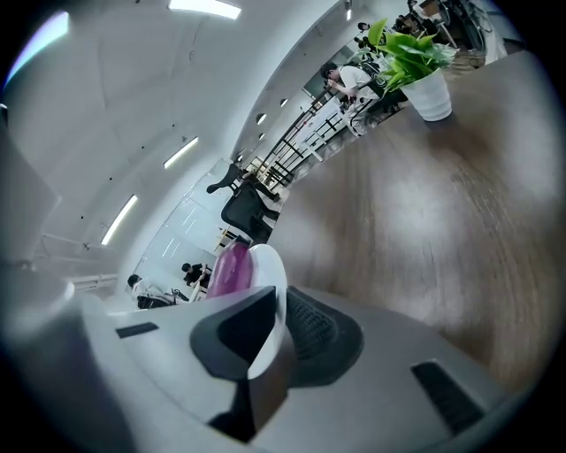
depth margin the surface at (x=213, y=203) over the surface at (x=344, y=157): 12.3 ft
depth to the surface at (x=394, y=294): 0.4 ft
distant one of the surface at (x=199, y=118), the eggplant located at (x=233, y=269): the surface at (x=199, y=118)
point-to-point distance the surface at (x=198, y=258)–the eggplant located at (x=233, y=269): 14.2 ft
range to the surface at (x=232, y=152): 15.0 ft
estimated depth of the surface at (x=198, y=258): 11.7 ft
